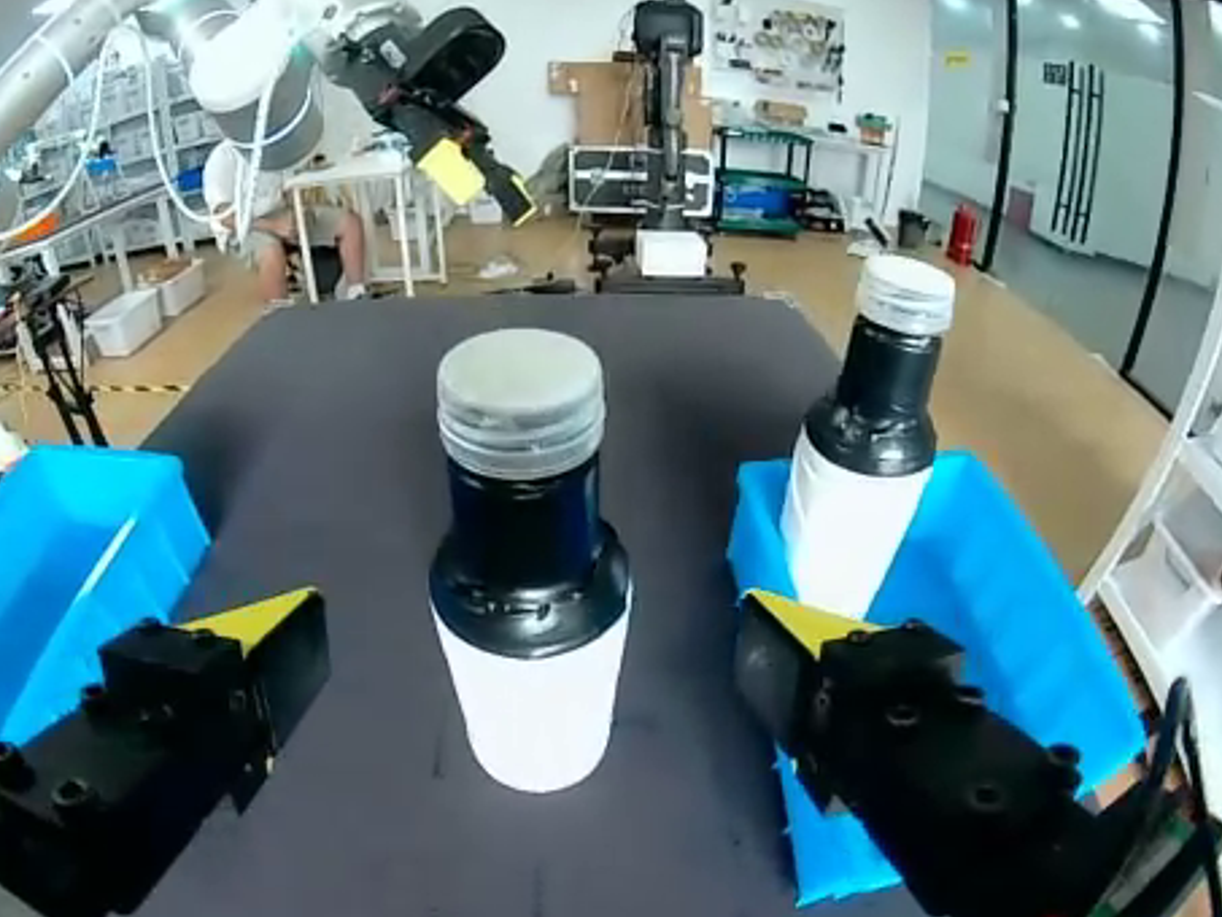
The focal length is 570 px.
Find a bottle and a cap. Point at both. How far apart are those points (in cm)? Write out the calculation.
Bottle: pixel (530, 573), depth ≈ 14.4 cm
Cap: pixel (519, 389), depth ≈ 12.6 cm
Difference in the image plane ≈ 4.7 cm
Depth difference = 14.4 - 12.6 = 1.8 cm
Straight-line distance = sqrt(difference in the image plane^2 + depth difference^2) = sqrt(4.7^2 + 1.8^2) = 5.0 cm
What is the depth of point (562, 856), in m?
0.18
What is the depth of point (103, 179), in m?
2.42
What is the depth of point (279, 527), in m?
0.35
